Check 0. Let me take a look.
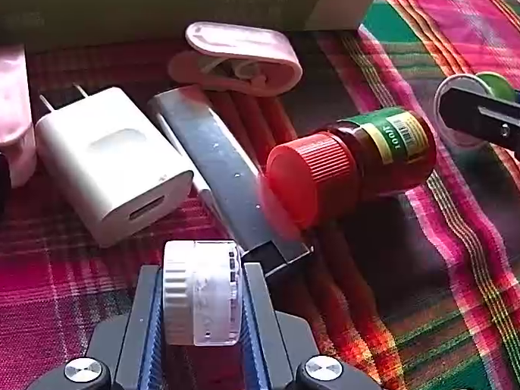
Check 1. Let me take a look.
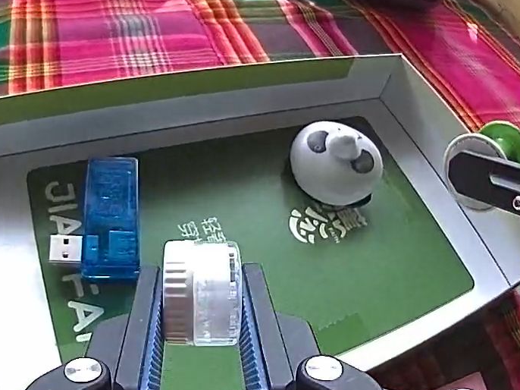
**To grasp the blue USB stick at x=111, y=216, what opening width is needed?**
2 centimetres

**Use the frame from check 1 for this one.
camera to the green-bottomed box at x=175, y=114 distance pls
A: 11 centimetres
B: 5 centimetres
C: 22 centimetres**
C

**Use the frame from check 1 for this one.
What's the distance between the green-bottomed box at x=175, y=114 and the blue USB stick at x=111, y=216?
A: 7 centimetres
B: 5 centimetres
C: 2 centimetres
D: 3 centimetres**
A

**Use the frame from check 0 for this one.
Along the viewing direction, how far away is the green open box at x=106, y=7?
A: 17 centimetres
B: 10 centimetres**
A

